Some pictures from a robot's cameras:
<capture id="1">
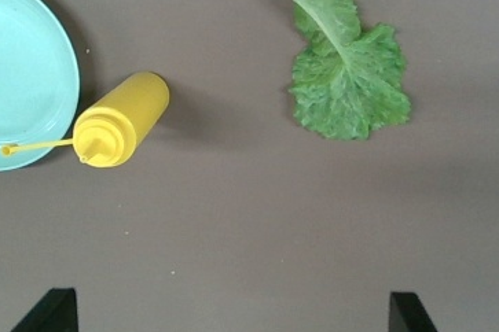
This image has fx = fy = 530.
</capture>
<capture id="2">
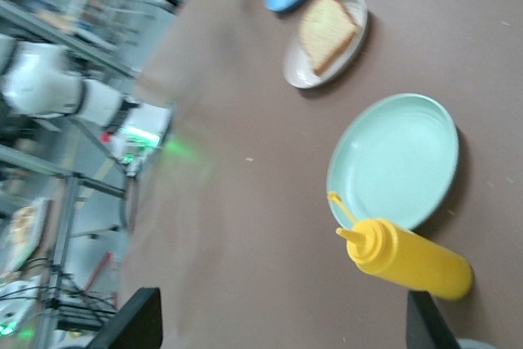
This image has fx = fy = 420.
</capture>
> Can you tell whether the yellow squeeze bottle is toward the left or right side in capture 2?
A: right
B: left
A
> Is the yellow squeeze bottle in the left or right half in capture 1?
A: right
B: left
B
